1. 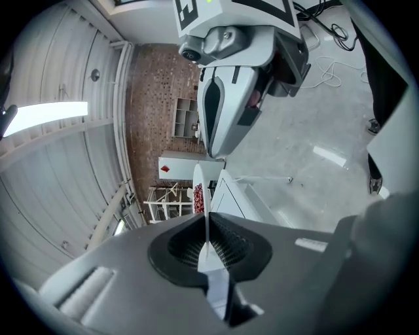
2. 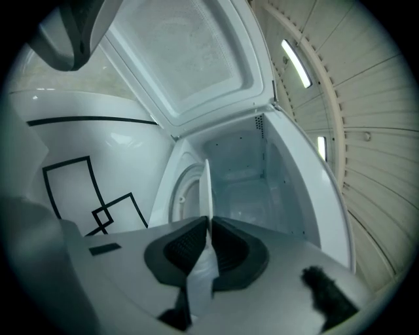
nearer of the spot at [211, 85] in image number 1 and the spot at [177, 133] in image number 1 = the spot at [211, 85] in image number 1
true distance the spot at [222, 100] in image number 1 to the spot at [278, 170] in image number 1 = 55 inches
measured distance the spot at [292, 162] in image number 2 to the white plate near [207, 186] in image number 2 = 4 inches
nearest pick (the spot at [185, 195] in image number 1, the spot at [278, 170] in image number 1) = the spot at [278, 170] in image number 1
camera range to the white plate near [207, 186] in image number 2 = 5 inches
